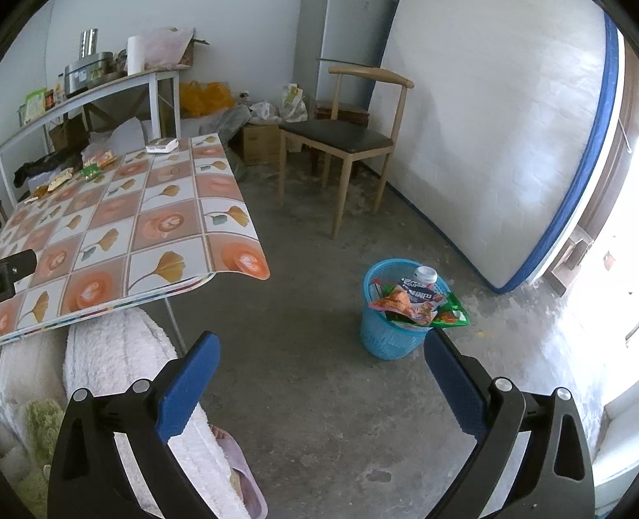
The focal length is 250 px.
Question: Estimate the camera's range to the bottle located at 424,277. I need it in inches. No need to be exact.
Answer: 25in

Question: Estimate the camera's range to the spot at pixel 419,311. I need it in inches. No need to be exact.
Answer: 21in

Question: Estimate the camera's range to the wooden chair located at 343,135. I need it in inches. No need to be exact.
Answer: 37in

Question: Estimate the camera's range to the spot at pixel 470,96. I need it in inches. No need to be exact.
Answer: 34in

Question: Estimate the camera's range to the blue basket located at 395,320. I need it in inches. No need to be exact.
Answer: 20in

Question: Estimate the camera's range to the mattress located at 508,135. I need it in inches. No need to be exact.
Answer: 30in

